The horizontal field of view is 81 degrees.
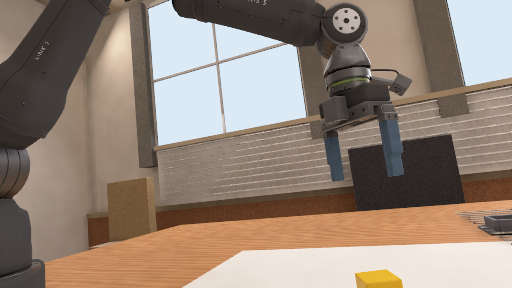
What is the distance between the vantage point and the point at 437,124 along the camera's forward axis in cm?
197.7

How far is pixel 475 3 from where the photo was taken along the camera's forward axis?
1.994 metres

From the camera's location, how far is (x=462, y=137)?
75.57 inches

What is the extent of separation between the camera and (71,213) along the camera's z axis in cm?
299.2

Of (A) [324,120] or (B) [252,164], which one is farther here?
(B) [252,164]

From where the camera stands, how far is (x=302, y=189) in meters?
2.272

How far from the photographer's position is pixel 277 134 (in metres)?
2.381

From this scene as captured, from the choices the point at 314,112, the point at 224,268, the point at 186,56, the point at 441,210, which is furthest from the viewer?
the point at 186,56

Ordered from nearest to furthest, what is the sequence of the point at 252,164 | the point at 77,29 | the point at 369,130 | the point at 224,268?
the point at 77,29
the point at 224,268
the point at 369,130
the point at 252,164

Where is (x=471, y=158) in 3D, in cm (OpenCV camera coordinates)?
(135.2, 9.1, 189.2)

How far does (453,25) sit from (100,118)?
3.310 meters

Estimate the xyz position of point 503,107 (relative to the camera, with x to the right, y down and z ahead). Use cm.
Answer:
(152.0, -22.4, 185.3)

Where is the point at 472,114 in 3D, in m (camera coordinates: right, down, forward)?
(1.370, -0.187, 1.909)

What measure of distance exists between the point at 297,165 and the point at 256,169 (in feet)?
1.109

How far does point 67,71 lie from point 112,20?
3.350 metres

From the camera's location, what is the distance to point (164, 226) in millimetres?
2779

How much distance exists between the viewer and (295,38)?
18.72 inches

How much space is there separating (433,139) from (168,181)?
6.910 feet

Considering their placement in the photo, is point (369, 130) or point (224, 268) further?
point (369, 130)

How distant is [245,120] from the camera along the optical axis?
2.548m

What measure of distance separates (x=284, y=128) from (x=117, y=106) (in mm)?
1916

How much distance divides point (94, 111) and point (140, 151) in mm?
933

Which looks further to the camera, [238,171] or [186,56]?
[186,56]
